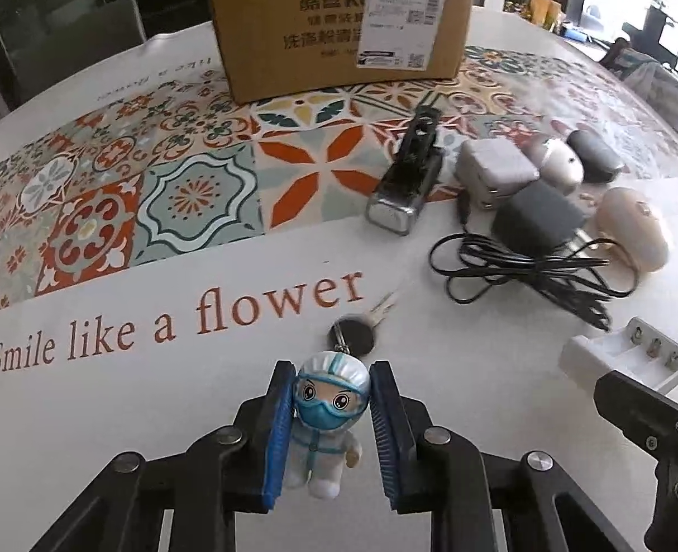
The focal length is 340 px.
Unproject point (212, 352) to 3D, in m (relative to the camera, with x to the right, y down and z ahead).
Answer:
(-0.064, 0.038, 0.162)

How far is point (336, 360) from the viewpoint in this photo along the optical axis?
0.344 feet

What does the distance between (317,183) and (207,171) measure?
86mm

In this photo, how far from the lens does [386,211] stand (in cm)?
18.8

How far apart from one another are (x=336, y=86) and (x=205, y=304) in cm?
24.2

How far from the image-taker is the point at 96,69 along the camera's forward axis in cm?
44.6

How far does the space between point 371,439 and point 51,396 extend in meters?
0.188

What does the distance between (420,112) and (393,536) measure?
224mm

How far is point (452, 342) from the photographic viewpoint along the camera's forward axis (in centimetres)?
16.3

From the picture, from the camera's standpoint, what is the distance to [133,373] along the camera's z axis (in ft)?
0.506

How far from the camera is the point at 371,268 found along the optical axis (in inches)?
7.33

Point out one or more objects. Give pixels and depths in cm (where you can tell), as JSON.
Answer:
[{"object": "charger", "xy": [626, 359]}, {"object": "small masked figurine keychain", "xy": [328, 423], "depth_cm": 9.6}]

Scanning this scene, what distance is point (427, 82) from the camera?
0.308 m

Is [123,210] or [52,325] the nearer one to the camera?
[52,325]

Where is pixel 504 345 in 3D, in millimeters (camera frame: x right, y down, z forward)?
(86, 36, 160)

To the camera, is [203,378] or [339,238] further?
[339,238]

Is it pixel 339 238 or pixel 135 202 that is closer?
pixel 339 238

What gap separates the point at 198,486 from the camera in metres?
0.055
